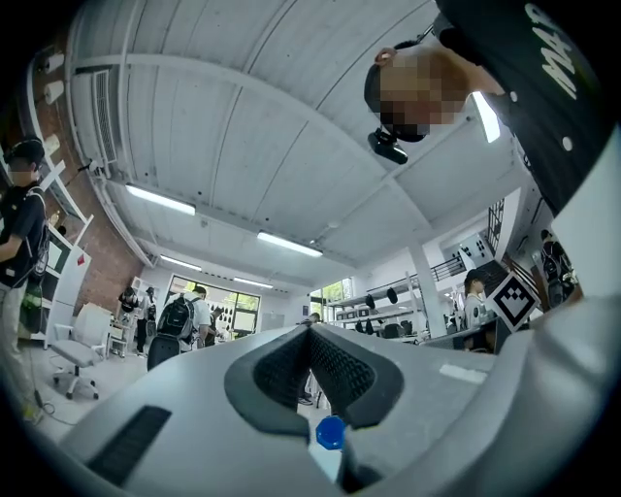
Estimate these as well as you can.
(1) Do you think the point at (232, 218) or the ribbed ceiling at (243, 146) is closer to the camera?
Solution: the ribbed ceiling at (243, 146)
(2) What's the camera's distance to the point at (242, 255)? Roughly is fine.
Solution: about 368 cm
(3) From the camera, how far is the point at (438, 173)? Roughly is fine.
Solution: about 157 cm
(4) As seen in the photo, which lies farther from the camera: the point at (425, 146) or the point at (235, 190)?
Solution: the point at (235, 190)
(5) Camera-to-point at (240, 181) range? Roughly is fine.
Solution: about 187 cm
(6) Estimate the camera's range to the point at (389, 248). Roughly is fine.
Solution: about 316 cm
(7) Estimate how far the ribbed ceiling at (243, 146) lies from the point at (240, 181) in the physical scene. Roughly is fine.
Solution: about 53 cm
